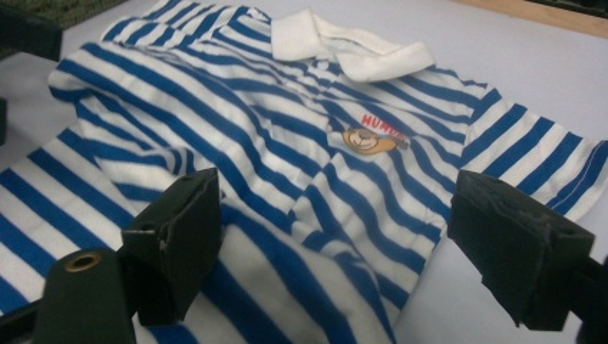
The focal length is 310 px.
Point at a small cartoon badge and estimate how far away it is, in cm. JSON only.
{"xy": [366, 142], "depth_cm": 18.5}
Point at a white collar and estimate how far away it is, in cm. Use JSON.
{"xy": [374, 60], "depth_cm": 23.7}
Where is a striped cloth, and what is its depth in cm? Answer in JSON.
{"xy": [339, 141], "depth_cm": 18.9}
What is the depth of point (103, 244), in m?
0.152
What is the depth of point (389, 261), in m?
0.147
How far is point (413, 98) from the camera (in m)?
0.225
